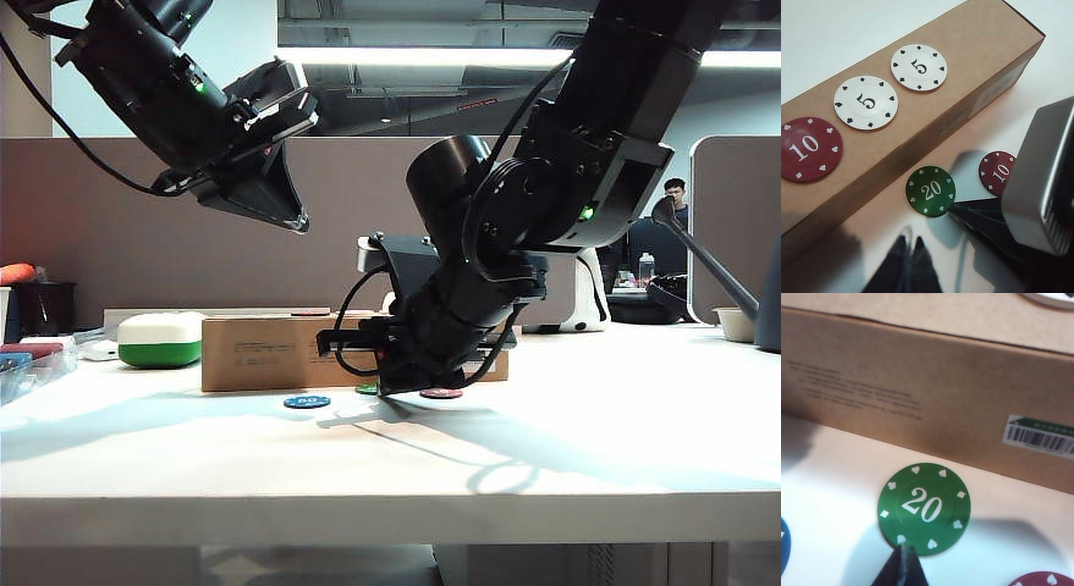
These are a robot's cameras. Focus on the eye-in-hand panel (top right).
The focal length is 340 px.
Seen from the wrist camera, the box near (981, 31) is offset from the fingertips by 37 millimeters right.
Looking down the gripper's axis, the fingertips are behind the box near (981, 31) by 192 millimeters.
